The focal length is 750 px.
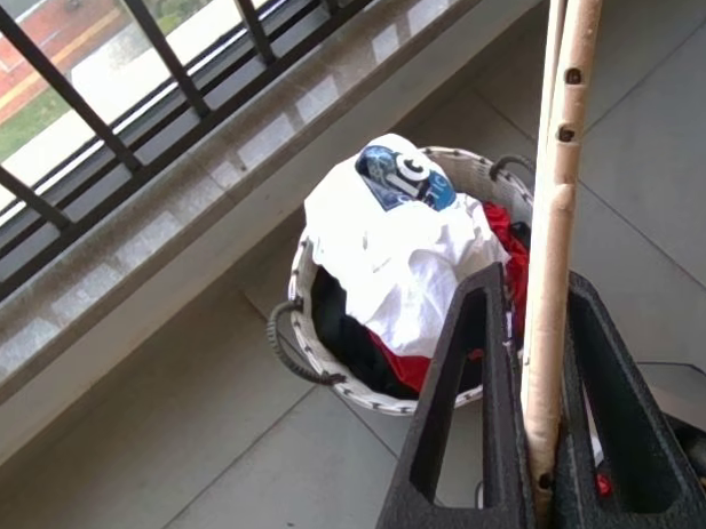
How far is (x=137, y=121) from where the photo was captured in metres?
1.142

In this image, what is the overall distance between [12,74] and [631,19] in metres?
1.078

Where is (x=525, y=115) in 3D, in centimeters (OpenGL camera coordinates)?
(33.0, 28.1, -140.5)

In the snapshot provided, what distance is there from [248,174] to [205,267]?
0.648 feet

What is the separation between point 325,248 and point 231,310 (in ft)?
1.363

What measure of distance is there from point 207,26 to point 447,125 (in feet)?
1.598

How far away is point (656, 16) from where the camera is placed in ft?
4.669

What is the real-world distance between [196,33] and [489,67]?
0.582m

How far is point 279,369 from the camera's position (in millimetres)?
1318

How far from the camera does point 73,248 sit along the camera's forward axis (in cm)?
115.0

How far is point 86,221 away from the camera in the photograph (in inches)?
43.87

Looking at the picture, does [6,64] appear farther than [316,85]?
No

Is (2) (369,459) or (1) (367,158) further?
(2) (369,459)

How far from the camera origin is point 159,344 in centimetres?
134.3

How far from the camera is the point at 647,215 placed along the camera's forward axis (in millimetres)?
1300

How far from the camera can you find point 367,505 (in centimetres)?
121.8

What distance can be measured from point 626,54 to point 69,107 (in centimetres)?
97.8

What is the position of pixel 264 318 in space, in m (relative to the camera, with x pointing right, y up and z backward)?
(-0.148, -0.095, -1.349)

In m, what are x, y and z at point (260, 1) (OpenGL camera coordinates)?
(-0.132, 0.393, -1.181)

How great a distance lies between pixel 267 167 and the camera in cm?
117.1
